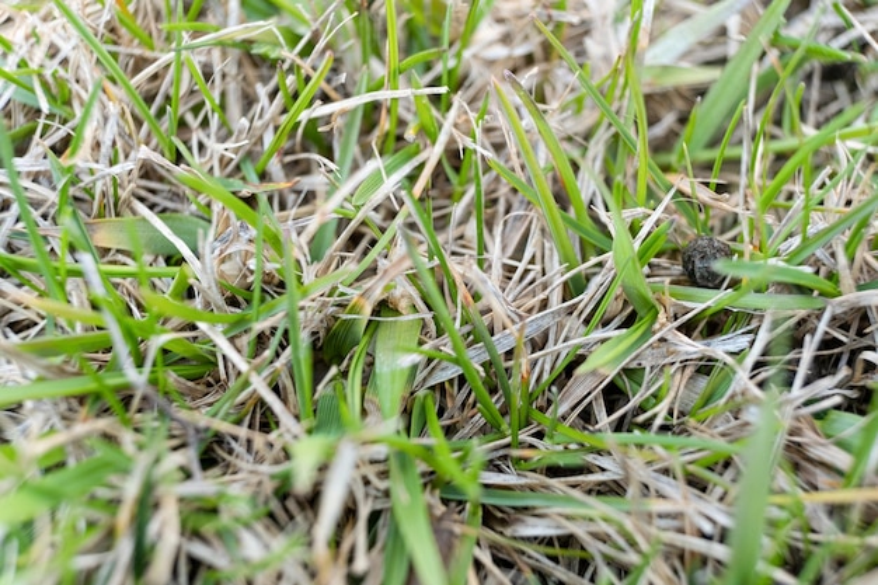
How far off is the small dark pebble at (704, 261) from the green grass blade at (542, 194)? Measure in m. Around 0.032 meters.
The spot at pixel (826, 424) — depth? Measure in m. The camera is 0.199 meters from the spot at pixel (826, 424).
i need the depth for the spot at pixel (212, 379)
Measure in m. Around 0.210 meters.
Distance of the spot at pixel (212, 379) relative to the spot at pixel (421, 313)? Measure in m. Approximately 0.038 meters.
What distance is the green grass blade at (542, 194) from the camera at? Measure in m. Roughly 0.214 meters.
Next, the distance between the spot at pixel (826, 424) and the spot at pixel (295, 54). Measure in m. About 0.117 meters.
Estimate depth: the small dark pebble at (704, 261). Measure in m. Approximately 0.217 meters.
